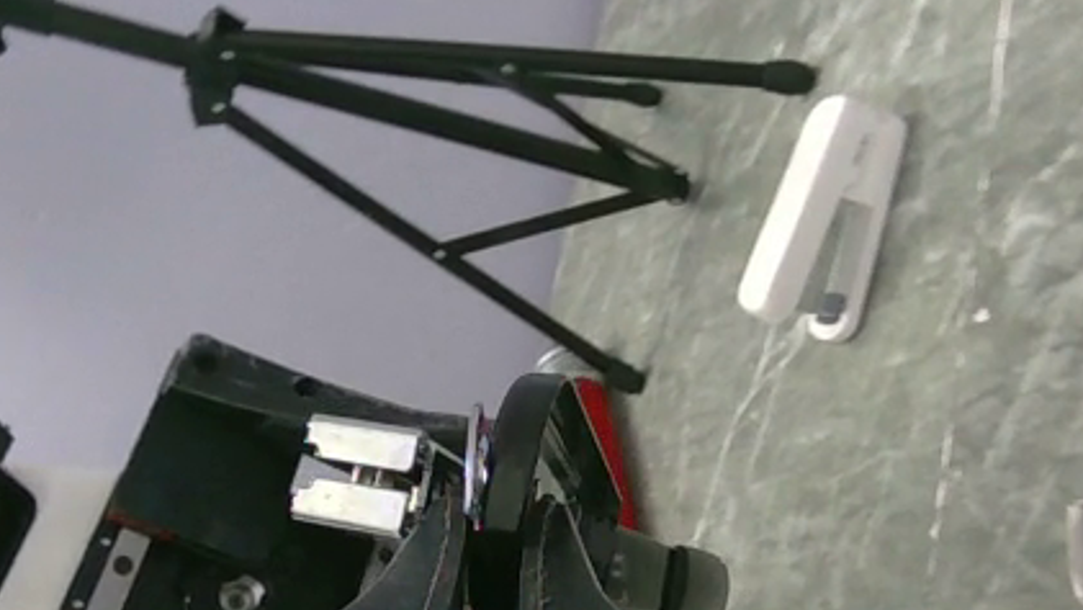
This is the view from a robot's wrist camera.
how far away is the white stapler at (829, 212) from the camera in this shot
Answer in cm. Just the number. 44.5
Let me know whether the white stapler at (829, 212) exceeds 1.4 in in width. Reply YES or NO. YES
